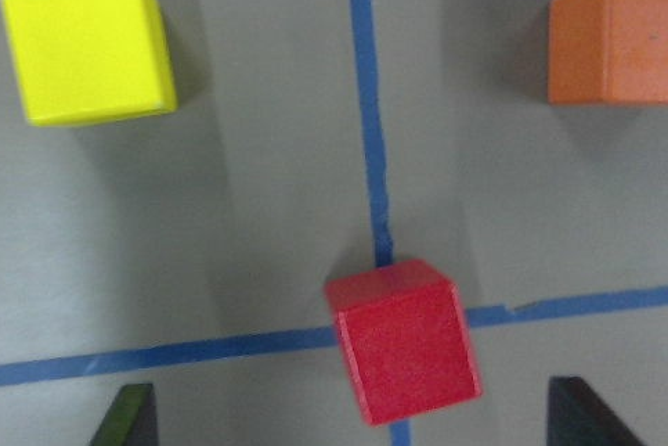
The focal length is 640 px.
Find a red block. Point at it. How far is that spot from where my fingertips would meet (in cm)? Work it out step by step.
Where the fingertips would meet: pixel (346, 395), depth ≈ 16.0 cm
Red block: pixel (399, 317), depth ≈ 24.6 cm
Ahead = object depth - fingertip depth = 24.6 - 16.0 = 8.6 cm
Right of the fingertips ≈ 2.7 cm
Down from the fingertips ≈ 0.1 cm
Distance = √(ahead² + right² + down²) = √(8.6² + 2.7² + 0.1²) = 9.0 cm
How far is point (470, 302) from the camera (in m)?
0.30
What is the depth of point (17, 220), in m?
0.28
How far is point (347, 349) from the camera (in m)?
0.25
